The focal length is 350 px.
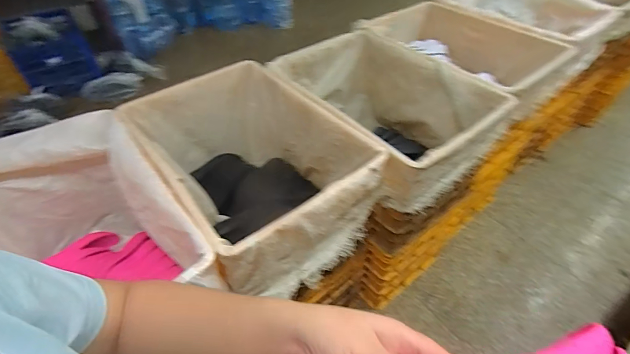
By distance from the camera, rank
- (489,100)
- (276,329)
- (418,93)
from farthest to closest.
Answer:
(418,93)
(489,100)
(276,329)

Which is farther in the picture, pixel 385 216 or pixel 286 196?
pixel 286 196

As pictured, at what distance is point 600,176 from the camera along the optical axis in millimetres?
1774

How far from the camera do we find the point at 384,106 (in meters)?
1.37

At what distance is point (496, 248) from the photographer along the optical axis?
65.98 inches

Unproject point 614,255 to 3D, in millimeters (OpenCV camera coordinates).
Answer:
(1371, 360, 1582)

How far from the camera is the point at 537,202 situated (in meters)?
1.74

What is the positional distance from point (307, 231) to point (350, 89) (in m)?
0.87

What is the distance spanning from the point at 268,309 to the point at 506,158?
1450 millimetres

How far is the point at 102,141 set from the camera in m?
0.92

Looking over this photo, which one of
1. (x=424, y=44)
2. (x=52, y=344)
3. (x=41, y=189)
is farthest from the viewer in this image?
(x=424, y=44)

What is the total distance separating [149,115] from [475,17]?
1.33 m

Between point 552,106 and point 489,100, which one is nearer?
point 489,100

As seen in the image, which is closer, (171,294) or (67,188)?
(171,294)

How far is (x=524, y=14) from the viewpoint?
1.64 m

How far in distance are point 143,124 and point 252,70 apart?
379mm

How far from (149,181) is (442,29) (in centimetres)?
135.8

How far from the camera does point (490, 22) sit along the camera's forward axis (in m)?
1.41

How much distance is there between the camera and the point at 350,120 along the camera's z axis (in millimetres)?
932

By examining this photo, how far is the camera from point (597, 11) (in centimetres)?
152.8

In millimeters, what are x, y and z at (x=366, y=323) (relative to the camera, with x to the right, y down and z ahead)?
(39, 112, 262)

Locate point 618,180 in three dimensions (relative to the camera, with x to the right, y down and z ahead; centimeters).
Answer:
(156.0, 1.6, 177.2)

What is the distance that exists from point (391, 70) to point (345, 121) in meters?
0.45
